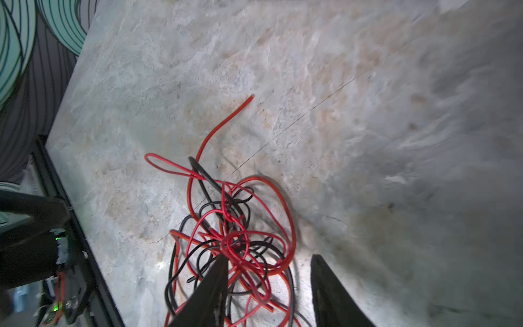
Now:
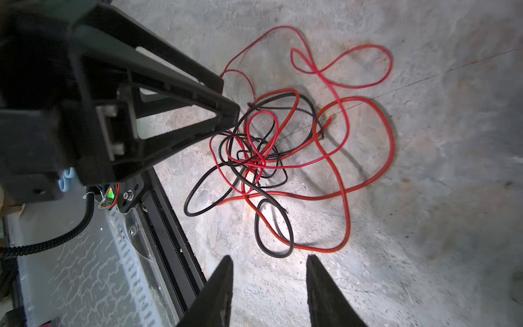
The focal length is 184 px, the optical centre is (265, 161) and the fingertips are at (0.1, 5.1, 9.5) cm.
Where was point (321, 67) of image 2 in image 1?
[216, 128]
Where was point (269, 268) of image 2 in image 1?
out of view
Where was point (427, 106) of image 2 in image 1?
[305, 145]
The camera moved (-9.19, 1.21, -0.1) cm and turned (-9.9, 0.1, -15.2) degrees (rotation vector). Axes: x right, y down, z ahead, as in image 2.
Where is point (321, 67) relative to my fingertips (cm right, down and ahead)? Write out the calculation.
Same point in image 1: (216, 128)
Lens distortion: small
With the camera's turn undone = (216, 128) rotated by (9.9, -0.1, 15.2) degrees = (228, 81)
Shift in x = 228 − 321 = -93 px
Pixels from centre = 228 − 265 = -37 px
Depth = (focal length × move right − pixels from centre × move ahead) ÷ shift = (184 × (-9.19) − (-37) × (-0.1)) ÷ (-93) = (-1690.96 − 3.7) ÷ (-93) = -1694.66 ÷ (-93) = 18.2 cm
Right of the camera ≈ 5.5 cm
Down from the camera ≈ -8.7 cm
Offset = (right, down, depth) − fingertips = (5.5, -8.7, 18.2) − (0.1, 5.1, 9.5) = (5.4, -13.8, 8.7) cm
Between the fingers? no
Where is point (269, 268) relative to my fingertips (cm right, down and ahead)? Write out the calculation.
Same point in image 1: out of view, so can't triangulate
Estimated depth ≈ 18.7 cm
Right of the camera ≈ 0.4 cm
Down from the camera ≈ 10.2 cm
Offset = (right, down, depth) − fingertips = (0.4, 10.2, 18.7) − (0.1, 5.1, 9.5) = (0.3, 5.1, 9.2) cm
Between the fingers? no
